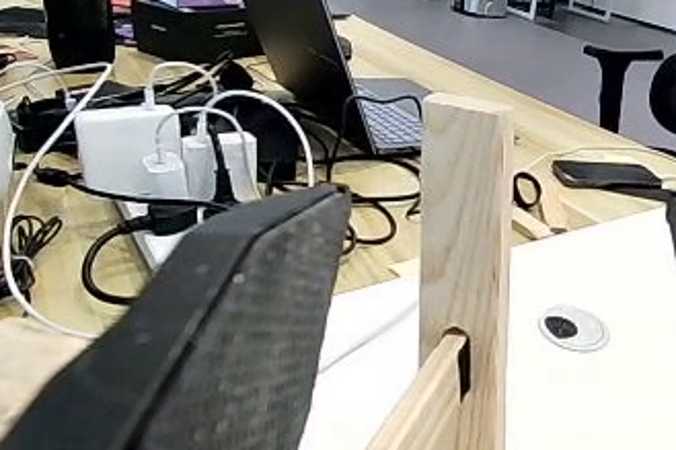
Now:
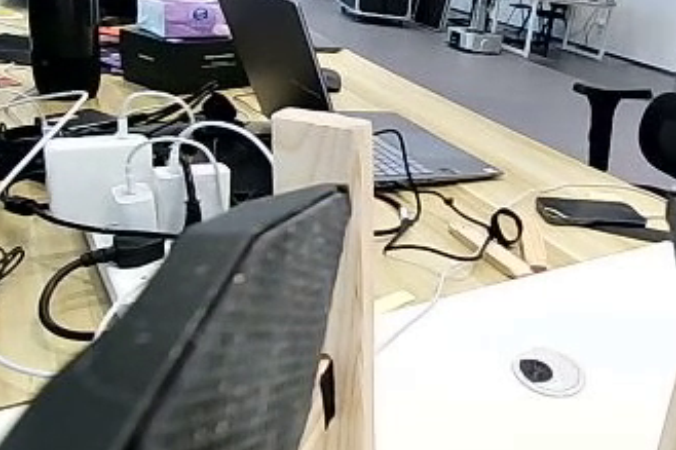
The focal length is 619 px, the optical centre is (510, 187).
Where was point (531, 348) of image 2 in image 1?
[554, 305]
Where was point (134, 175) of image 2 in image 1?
[164, 145]
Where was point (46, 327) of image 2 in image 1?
[90, 293]
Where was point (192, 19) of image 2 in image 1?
out of view
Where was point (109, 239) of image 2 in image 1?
[144, 208]
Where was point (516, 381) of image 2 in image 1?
[544, 338]
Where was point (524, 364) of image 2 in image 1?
[550, 321]
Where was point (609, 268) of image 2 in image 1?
[626, 228]
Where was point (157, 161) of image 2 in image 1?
[184, 131]
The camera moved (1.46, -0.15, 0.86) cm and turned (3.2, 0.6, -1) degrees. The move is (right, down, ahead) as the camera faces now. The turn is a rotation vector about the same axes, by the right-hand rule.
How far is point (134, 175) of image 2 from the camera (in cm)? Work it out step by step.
In image 1: (164, 145)
Lens distortion: small
Corrected for the turn = (164, 145) rotated by (-3.2, -0.6, 1) degrees = (157, 173)
Shift in x = 157 - 134 = 23 px
Pixels from centre = 157 - 510 = -353 px
Depth = (focal length · move right - pixels from centre · move ahead) / shift = (619 · 1.46 - (-353) · 0.86) / 23 = (903.74 - (-303.58)) / 23 = 1207.32 / 23 = 52.5 cm
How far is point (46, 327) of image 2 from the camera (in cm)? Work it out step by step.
In image 1: (90, 293)
Lens distortion: small
Corrected for the turn = (90, 293) rotated by (-3.2, -0.6, 1) degrees = (74, 322)
Shift in x = 74 - 46 = 28 px
Pixels from centre = 74 - 510 = -436 px
Depth = (focal length · move right - pixels from centre · move ahead) / shift = (619 · 1.46 - (-436) · 0.86) / 28 = (903.74 - (-374.96)) / 28 = 1278.7 / 28 = 45.7 cm
